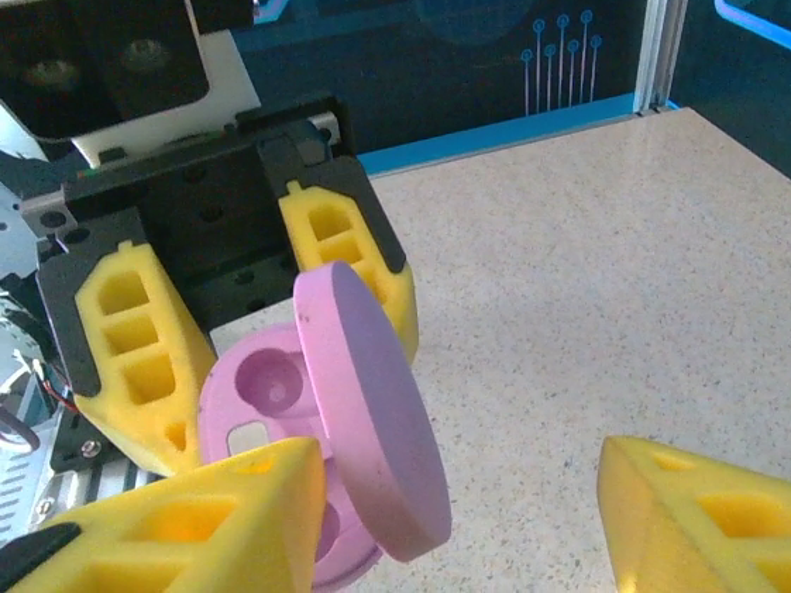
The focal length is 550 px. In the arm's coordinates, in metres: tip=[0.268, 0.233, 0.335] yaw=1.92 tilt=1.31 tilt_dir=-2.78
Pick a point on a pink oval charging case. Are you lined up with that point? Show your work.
Pink oval charging case: pixel (330, 378)
Going straight down, the gripper lands at: (466, 515)
Error right in the picture ≈ -0.021 m
Error up in the picture ≈ 0.010 m
Picture right, in the arm's axes = (cos(yaw), sin(yaw)) = (cos(1.92), sin(1.92)) = (-0.342, 0.940)
Picture up, in the arm's axes = (-sin(yaw), cos(yaw)) = (-0.940, -0.342)
Move = error right × picture right + error up × picture up = -0.021 × (-0.342, 0.940) + 0.010 × (-0.940, -0.342) = (-0.002, -0.023) m
Target = tip + move = (0.268, 0.233) + (-0.002, -0.023) = (0.266, 0.210) m
Distance to move = √((-0.002)² + (-0.023)²) = 0.023 m
Lined up (within 0.02 m)? 0.023 ≥ 0.02, so no
